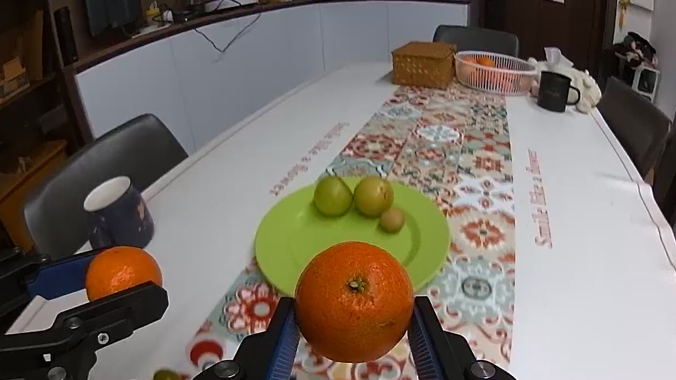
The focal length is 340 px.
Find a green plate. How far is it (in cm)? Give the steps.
Location: (292, 231)
Endpoints: (255, 240), (450, 235)
Apparent size = sqrt((450 - 255)**2 + (240 - 235)**2) = 195 px
Actual size ~ 21.5 cm
Distance from the camera = focal length * actual size / apparent size = 340 * 21.5 / 195 = 37.5 cm
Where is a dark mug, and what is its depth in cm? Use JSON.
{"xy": [119, 217], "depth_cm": 34.6}
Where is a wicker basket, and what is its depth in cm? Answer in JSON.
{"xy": [420, 64], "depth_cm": 82.0}
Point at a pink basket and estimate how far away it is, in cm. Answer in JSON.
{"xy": [508, 76], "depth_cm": 76.7}
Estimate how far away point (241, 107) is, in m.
1.37
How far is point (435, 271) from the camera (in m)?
0.32
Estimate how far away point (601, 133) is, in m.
0.63
